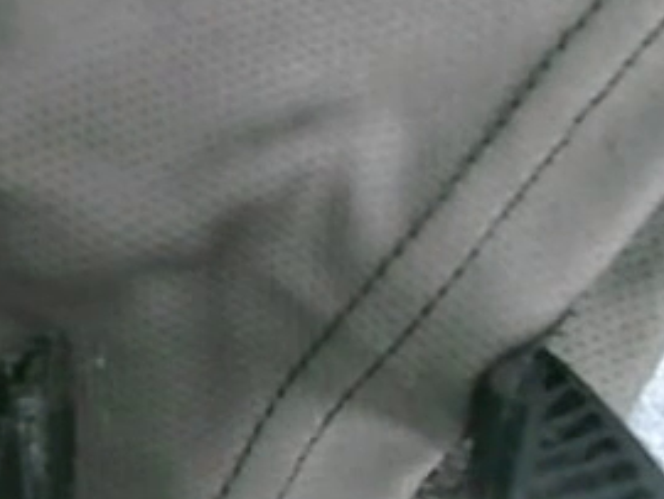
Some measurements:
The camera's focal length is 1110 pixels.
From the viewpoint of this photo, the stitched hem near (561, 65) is 14.2 cm away.
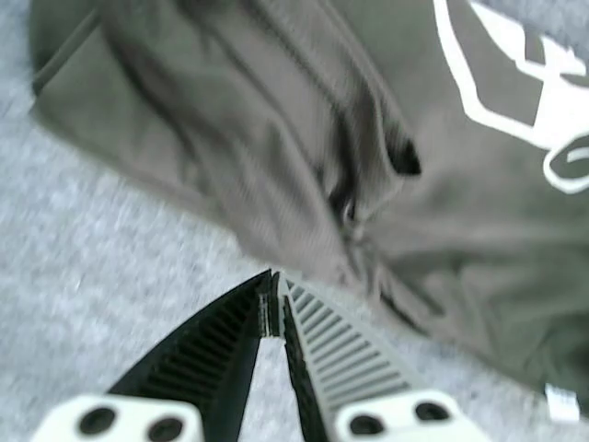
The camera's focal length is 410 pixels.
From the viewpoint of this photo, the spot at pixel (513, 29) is 15.5 cm away.
